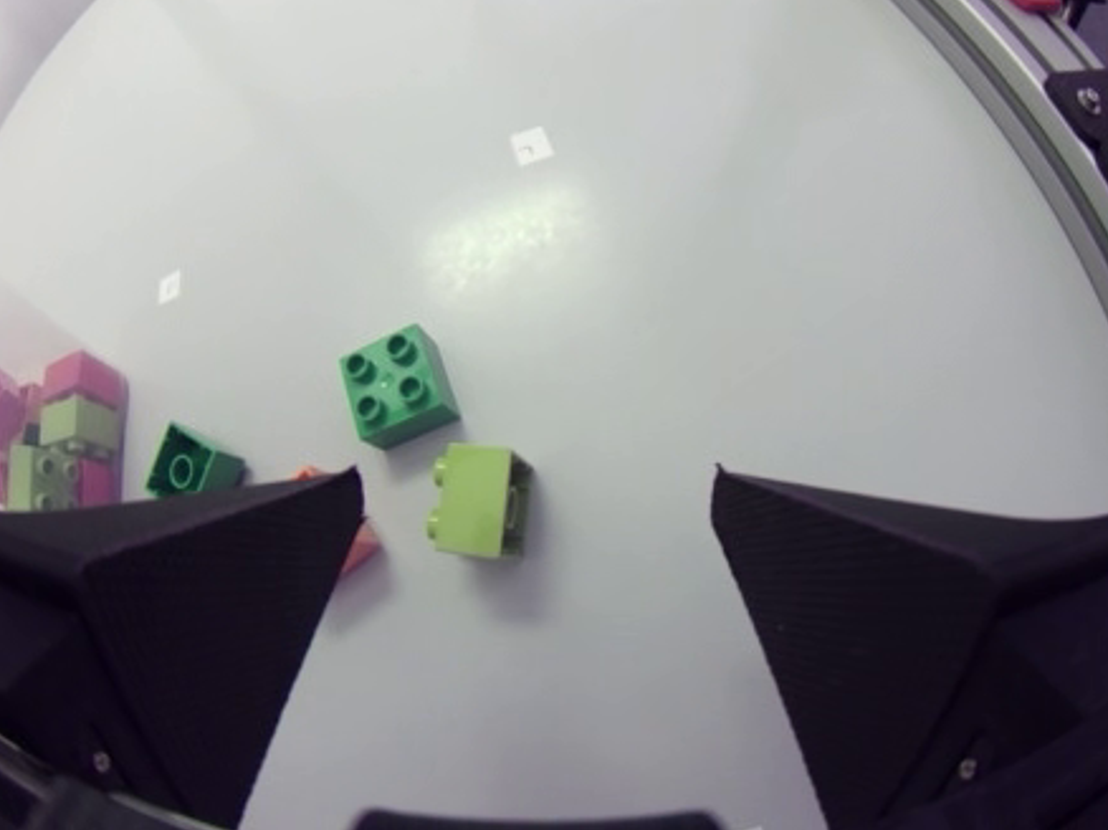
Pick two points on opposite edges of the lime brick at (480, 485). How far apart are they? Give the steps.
True size ≈ 3.2 cm
Edge pixels: (470, 558), (486, 445)
Apparent size = √((486 - 470)² + (558 - 445)²) = 114 px
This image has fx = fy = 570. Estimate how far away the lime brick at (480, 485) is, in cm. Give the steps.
Depth = focal length × true size / apparent size = 570 × 3.2 / 114 = 16.0 cm
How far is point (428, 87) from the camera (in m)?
0.264
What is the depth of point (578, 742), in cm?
14.9
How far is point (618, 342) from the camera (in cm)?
19.6
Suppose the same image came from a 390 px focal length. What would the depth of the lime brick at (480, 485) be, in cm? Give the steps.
Depth = focal length × true size / apparent size = 390 × 3.2 / 114 = 10.9 cm
